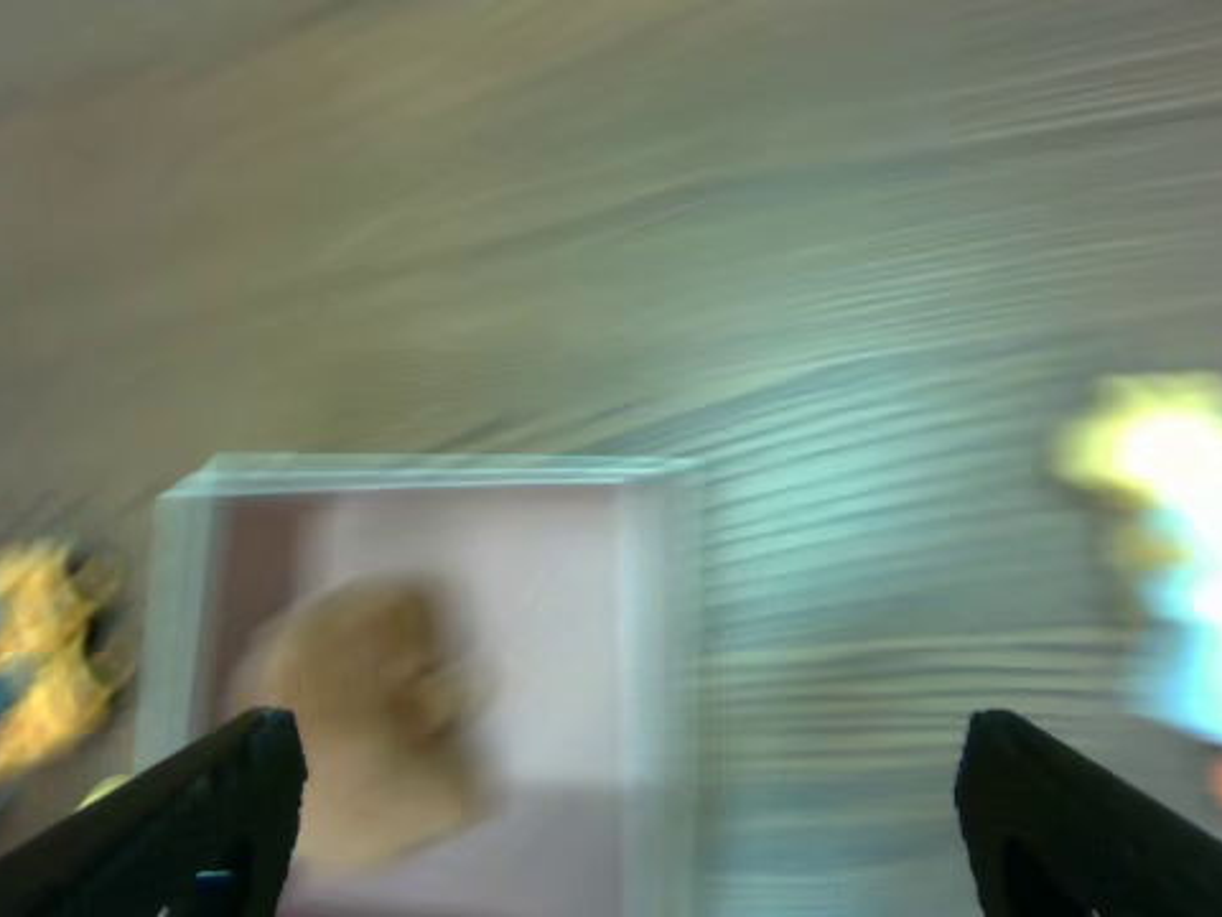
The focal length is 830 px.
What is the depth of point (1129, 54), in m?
0.356
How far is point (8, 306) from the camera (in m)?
0.467
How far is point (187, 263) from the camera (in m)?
0.445
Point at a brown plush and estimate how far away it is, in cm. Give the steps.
Position in the image: (350, 663)
Opposite edges: (311, 599), (415, 846)
Span in the image = √((415 − 311)² + (846 − 599)²) = 268 px
Actual span ≈ 10.5 cm
Depth = focal length × actual span / span in the image = 830 × 10.5 / 268 = 32.5 cm
